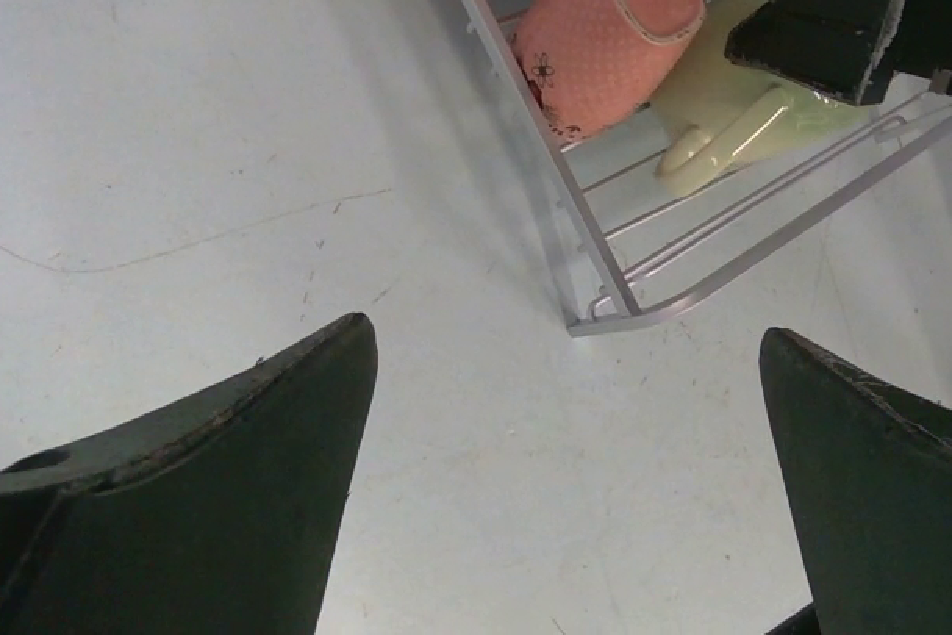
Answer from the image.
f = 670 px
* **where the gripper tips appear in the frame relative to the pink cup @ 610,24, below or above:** below
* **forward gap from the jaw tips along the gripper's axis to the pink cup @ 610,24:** 0.156 m
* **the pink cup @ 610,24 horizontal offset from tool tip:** 0.017 m right
